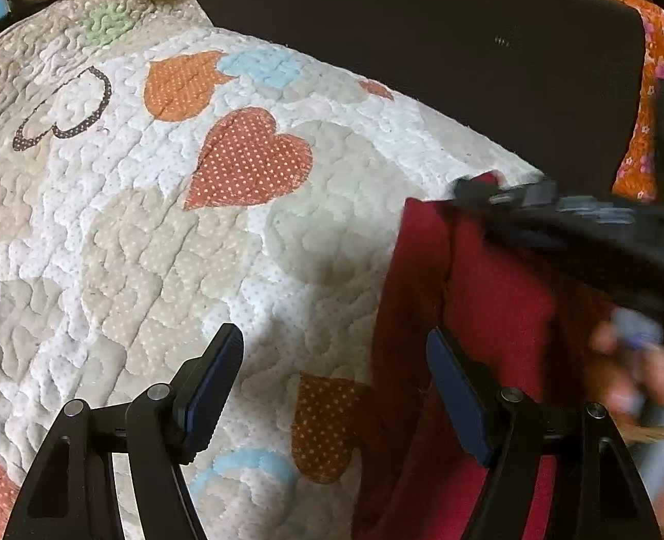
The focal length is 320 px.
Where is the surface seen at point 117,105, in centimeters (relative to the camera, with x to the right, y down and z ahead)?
(-18.4, -13.7, 19.5)

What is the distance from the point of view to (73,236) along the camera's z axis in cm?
15.2

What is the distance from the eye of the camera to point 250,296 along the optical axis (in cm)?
17.4

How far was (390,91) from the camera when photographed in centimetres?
30.0

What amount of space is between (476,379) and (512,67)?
33.4 centimetres

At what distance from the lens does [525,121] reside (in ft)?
0.940

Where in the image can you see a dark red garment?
[486, 308]

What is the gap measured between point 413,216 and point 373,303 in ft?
0.190

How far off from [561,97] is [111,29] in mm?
549

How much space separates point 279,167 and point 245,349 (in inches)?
4.87

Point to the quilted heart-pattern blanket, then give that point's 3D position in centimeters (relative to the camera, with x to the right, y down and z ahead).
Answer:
[132,226], at (-12.4, -2.6, 16.7)

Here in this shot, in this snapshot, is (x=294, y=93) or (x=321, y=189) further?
(x=294, y=93)

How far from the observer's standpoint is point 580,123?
25.3cm

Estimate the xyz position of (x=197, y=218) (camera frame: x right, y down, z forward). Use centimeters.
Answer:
(-8.3, -3.1, 18.2)

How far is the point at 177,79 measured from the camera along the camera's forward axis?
22.0 cm

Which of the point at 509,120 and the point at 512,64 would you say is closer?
the point at 512,64

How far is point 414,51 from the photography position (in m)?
0.276

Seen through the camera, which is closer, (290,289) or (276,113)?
(290,289)

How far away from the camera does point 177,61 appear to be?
0.231 metres
